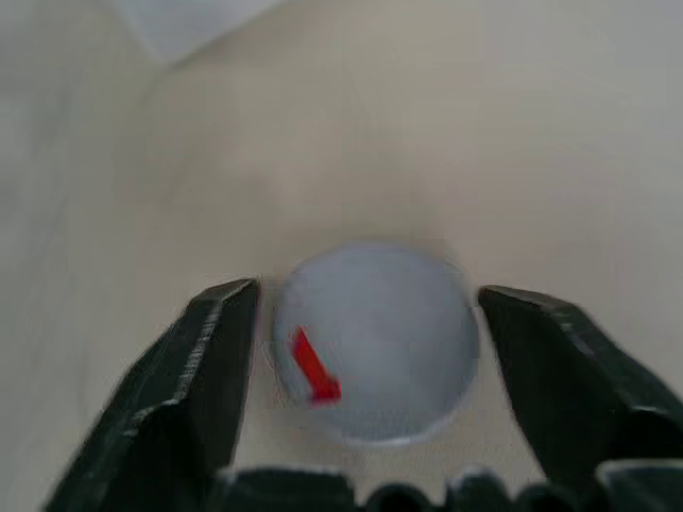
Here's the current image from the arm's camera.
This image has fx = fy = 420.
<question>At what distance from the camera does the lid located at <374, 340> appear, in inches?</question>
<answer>It's about 3.6 inches away.</answer>
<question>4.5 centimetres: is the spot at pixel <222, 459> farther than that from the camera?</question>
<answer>yes</answer>
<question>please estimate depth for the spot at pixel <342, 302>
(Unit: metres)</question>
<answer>The depth is 0.096 metres.</answer>
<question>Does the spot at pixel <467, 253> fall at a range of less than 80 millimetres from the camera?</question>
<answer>no</answer>
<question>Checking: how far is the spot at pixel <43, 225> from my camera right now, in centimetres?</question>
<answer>10.8 centimetres.</answer>
